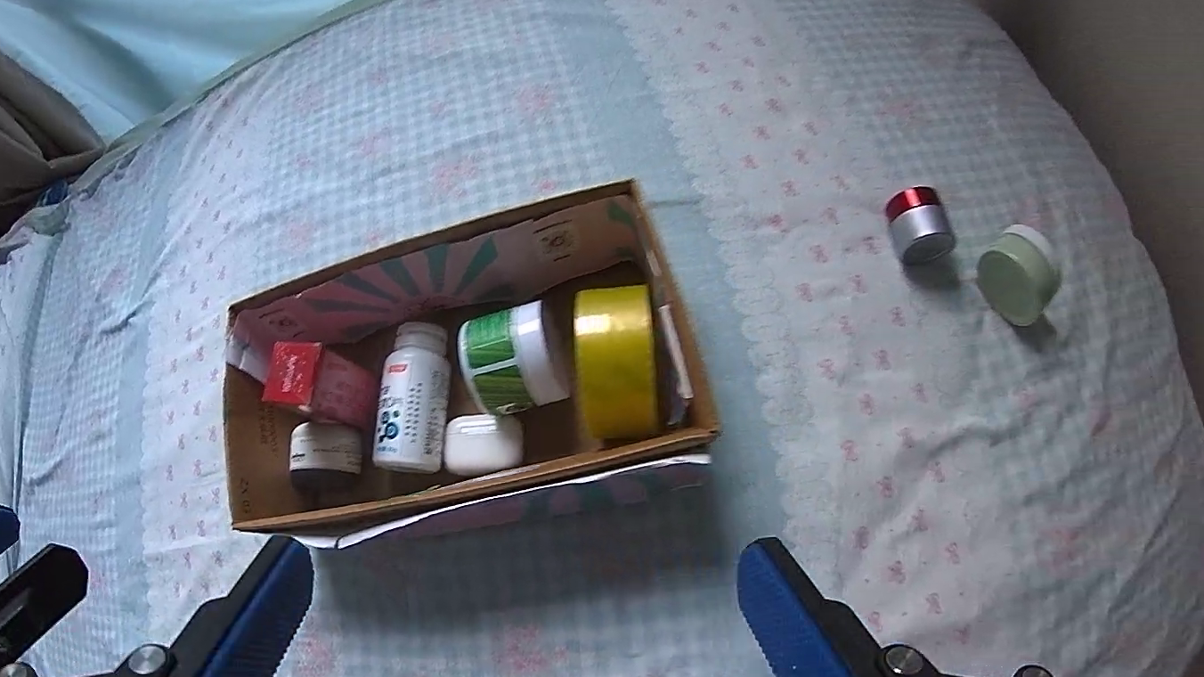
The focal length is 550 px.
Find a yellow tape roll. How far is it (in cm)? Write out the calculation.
Pixel: (614, 364)
Opposite edges: (575, 368), (657, 362)
Size in pixels = √((657 − 575)² + (368 − 362)²) = 82 px
Real size ≈ 4.6 cm
Depth = focal length × real size ÷ size in pixels = 550 × 4.6 ÷ 82 = 30.9 cm
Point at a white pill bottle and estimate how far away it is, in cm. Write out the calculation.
Pixel: (411, 409)
Opposite edges: (406, 472), (421, 322)
Size in pixels = √((421 − 406)² + (472 − 322)²) = 151 px
Real size ≈ 11.0 cm
Depth = focal length × real size ÷ size in pixels = 550 × 11.0 ÷ 151 = 40.1 cm
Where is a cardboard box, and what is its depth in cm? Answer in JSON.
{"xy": [251, 462], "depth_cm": 36.2}
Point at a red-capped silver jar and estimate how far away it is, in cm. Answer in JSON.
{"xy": [917, 226], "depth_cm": 30.7}
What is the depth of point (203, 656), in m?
0.072
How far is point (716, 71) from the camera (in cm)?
42.5
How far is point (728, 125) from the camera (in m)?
0.409
